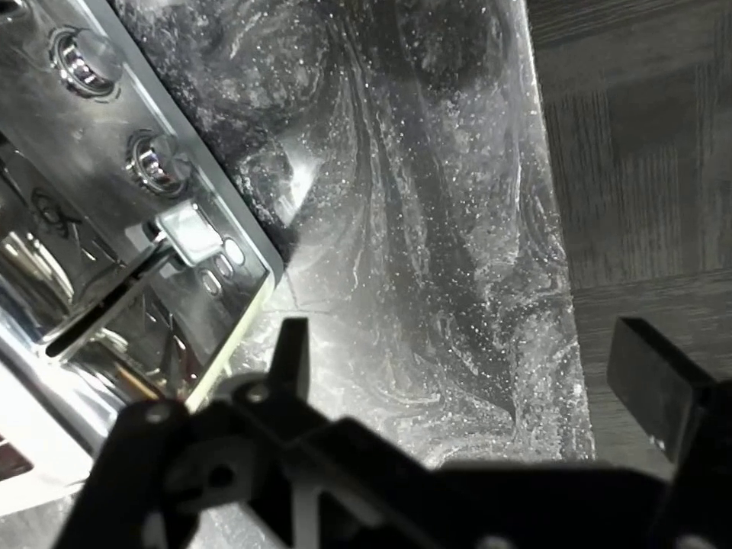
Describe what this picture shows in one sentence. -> An open black gripper is above a shiny, marbled grey surface with a chrome appliance that has knobs and a lever, beside a dark wood-look floor.
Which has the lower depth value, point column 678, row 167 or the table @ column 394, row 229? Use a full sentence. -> In this photo, of point column 678, row 167 and the table @ column 394, row 229, the one closer to the camera is the table @ column 394, row 229.
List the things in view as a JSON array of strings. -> ["black gripper", "chrome appliance with knobs and a lever", "marbled grey surface", "dark wood-look floor"]
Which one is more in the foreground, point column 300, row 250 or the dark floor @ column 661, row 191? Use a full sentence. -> Between point column 300, row 250 and the dark floor @ column 661, row 191, the one closer to the camera is point column 300, row 250.
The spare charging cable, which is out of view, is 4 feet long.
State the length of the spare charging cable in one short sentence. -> The spare charging cable is 4 feet long.
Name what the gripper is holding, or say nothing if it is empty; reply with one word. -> Nothing
